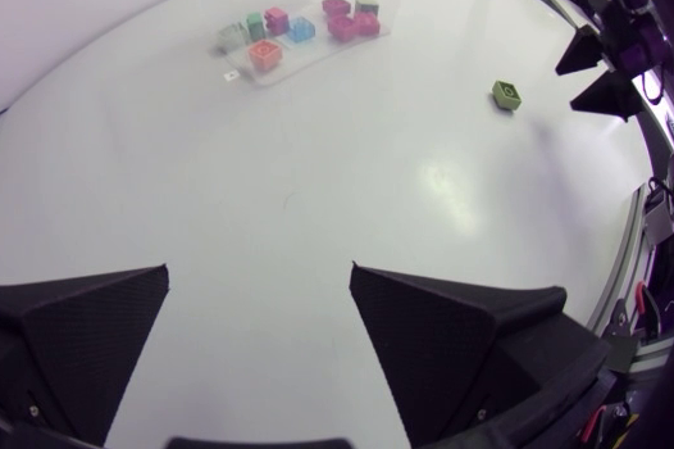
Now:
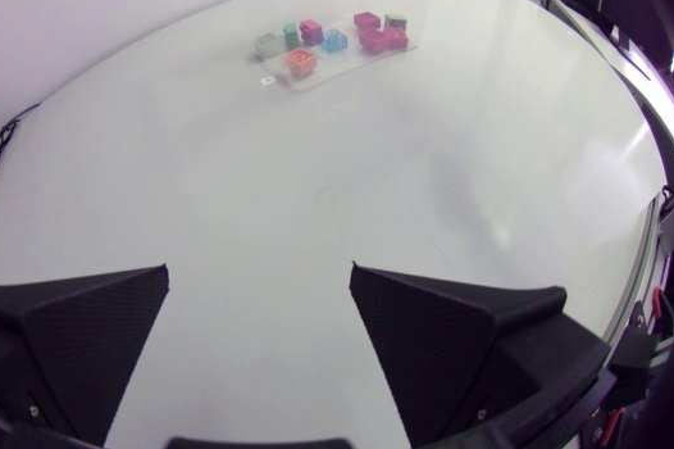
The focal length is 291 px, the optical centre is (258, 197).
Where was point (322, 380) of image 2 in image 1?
[302, 380]
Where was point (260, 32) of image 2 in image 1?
[223, 23]
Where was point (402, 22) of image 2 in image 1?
[374, 7]
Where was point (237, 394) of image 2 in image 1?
[222, 398]
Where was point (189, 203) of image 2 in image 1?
[158, 208]
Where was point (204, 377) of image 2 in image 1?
[188, 383]
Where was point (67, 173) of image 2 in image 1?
[37, 182]
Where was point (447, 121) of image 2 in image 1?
[421, 109]
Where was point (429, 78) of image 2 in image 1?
[402, 64]
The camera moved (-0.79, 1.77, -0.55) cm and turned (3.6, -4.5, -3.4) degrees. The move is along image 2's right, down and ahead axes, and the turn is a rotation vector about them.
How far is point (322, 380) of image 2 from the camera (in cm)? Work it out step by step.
Match in image 1: (302, 380)
Lens distortion: too large to triangulate
Depth by eye ~ 18.3 cm
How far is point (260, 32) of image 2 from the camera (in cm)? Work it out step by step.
Match in image 1: (223, 23)
Lens distortion: too large to triangulate
Depth by eye ~ 30.5 cm
